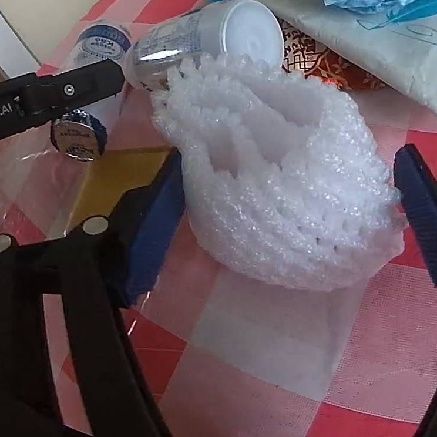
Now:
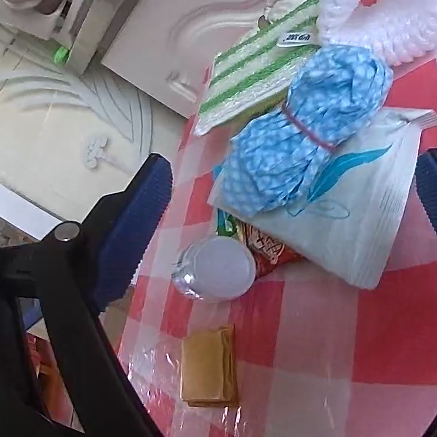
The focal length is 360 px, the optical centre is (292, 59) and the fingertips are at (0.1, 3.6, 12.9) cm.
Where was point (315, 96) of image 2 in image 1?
out of view
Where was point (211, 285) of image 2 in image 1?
[231, 54]
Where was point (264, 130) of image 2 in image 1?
out of view
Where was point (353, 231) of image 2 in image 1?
out of view
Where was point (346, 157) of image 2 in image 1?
out of view
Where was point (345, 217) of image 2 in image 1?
out of view
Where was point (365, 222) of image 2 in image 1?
out of view
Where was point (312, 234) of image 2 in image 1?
[398, 52]
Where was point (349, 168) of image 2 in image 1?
out of view
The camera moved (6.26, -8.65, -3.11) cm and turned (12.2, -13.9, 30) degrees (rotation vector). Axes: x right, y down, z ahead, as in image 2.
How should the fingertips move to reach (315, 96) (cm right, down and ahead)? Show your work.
In image 1: out of view, so can't triangulate
Depth by eye ≈ 16.0 cm
Right of the camera = (x − centre x) × depth ÷ focal length = (315 − 292) × 16.0 ÷ 360 = 1.0 cm
Down from the camera = (y − centre y) × depth ÷ focal length = (96 − 59) × 16.0 ÷ 360 = 1.6 cm
Offset = (right, down, depth) − fingertips = (1.0, 1.6, 16.0) − (0.1, 3.6, 12.9) = (0.9, -2.0, 3.1) cm
Would closing now pinch that exact spot? no
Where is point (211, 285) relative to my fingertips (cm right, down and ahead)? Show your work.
In image 1: (231, 54)
Lens distortion: too large to triangulate
Depth by eye ≈ 16.2 cm
Right of the camera ≈ -4.4 cm
Down from the camera ≈ 12.1 cm
Offset = (right, down, depth) − fingertips = (-4.4, 12.1, 16.2) − (0.1, 3.6, 12.9) = (-4.5, 8.5, 3.3) cm
Would closing now pinch that exact spot? no
